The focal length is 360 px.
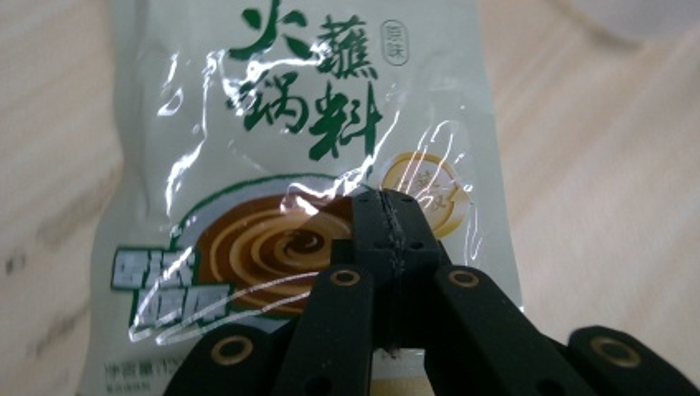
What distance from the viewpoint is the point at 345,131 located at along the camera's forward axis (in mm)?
98

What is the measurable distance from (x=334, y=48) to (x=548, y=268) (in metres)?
0.097

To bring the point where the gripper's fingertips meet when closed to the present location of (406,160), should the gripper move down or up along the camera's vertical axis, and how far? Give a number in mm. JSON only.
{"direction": "up", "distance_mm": 18}

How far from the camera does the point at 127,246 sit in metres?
0.107

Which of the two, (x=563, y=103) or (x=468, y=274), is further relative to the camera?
(x=563, y=103)

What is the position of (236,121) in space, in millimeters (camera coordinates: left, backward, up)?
(30, -96, 21)

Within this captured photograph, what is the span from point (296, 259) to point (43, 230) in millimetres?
80

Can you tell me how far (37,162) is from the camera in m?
0.111

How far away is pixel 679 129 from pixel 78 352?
8.31 inches

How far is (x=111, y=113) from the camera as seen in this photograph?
11.6 centimetres

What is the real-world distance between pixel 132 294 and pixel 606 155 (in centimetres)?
15.9

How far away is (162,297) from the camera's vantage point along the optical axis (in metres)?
0.086

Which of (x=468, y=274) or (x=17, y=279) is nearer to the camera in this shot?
(x=468, y=274)

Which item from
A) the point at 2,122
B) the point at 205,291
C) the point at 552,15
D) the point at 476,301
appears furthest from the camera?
the point at 552,15

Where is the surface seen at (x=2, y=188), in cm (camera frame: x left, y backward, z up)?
(10.6, -10.8, 0.3)

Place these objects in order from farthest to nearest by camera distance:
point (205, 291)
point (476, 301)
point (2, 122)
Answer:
point (2, 122), point (205, 291), point (476, 301)

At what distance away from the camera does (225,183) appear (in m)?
0.092

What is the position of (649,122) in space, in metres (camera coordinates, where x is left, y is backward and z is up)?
(-0.109, -0.130, 0.028)

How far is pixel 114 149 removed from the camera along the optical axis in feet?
0.372

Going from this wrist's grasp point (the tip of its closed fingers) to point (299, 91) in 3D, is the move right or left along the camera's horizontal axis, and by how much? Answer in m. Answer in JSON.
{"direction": "left", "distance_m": 0.024}

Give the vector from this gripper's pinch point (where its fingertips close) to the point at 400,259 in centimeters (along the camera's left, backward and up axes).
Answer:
(-0.1, 3.6, -0.6)

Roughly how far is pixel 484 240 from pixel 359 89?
62 mm

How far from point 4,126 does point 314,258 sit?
0.109 meters

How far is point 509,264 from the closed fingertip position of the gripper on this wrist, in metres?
0.044

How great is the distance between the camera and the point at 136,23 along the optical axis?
12.2 centimetres

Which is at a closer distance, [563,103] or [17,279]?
[17,279]

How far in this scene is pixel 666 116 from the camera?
0.430 feet
